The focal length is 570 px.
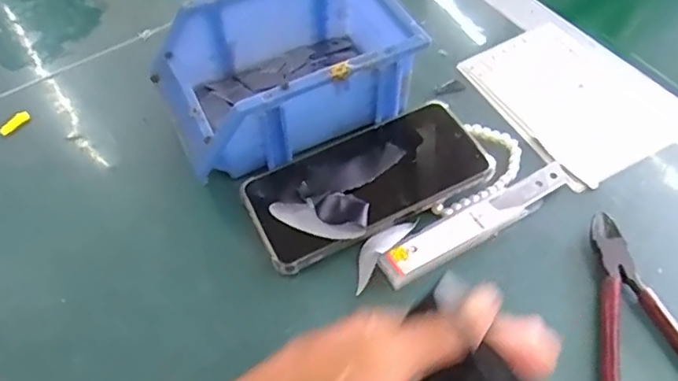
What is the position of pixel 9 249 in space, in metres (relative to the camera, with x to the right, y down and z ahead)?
(-0.227, 0.041, 0.392)

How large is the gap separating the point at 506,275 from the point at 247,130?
0.627 ft

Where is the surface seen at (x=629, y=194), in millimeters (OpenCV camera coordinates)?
(207, 3, 405)

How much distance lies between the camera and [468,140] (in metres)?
0.41

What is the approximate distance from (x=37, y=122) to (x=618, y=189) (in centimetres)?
45.1

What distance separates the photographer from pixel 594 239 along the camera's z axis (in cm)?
37.5

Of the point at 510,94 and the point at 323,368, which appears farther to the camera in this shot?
the point at 510,94

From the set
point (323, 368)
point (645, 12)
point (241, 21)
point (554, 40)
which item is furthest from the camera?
point (645, 12)

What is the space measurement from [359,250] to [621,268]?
166 millimetres

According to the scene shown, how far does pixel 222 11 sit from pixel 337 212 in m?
0.18

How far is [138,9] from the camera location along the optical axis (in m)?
0.55

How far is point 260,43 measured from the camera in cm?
47.1

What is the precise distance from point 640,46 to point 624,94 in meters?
0.56

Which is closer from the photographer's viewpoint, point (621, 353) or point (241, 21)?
point (621, 353)

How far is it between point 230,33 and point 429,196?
0.679 ft

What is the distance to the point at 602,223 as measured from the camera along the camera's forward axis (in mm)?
383

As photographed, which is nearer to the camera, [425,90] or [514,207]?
[514,207]

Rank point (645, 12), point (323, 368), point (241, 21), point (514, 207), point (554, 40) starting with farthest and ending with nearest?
point (645, 12) > point (554, 40) > point (241, 21) > point (514, 207) > point (323, 368)

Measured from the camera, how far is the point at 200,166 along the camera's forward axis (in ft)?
1.24

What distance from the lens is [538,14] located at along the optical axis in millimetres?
526

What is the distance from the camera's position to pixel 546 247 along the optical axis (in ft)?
1.24

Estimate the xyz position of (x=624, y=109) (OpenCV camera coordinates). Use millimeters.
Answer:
(229, -65, 455)

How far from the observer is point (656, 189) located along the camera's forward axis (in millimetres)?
407
